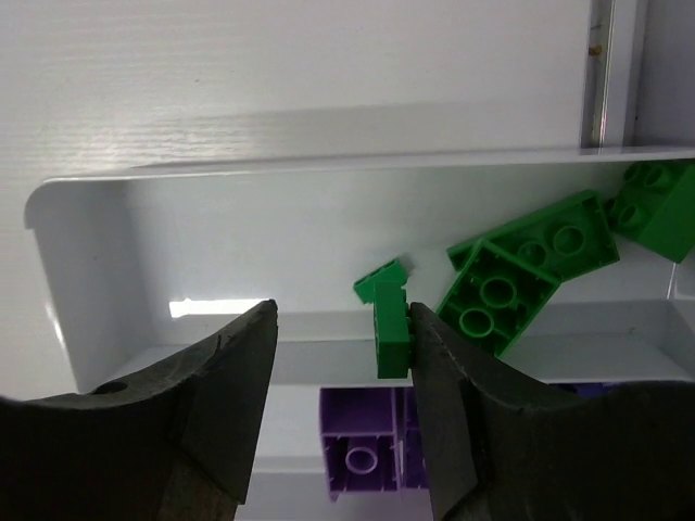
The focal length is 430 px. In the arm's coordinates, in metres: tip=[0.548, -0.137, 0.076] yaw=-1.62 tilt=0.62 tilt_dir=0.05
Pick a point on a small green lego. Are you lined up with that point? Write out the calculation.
Small green lego: pixel (391, 326)
Where the gripper would land if it went straight down: (354, 269)
Gap right in the picture: about 0.017 m
Gap up in the picture: about 0.002 m
Picture right, in the arm's axes = (cos(yaw), sin(yaw)) = (cos(-1.62), sin(-1.62)) = (-0.049, -0.999)
Picture up, in the arm's axes = (-sin(yaw), cos(yaw)) = (0.999, -0.049)
Move = gap right * picture right + gap up * picture up = 0.017 * (-0.049, -0.999) + 0.002 * (0.999, -0.049) = (0.001, -0.017) m
New position = tip + move = (0.548, -0.137) + (0.001, -0.017) = (0.549, -0.154) m
Distance to move = sqrt(0.001^2 + (-0.017)^2) = 0.017 m
Lined up (within 0.02 m)? 0.017 < 0.02, so yes
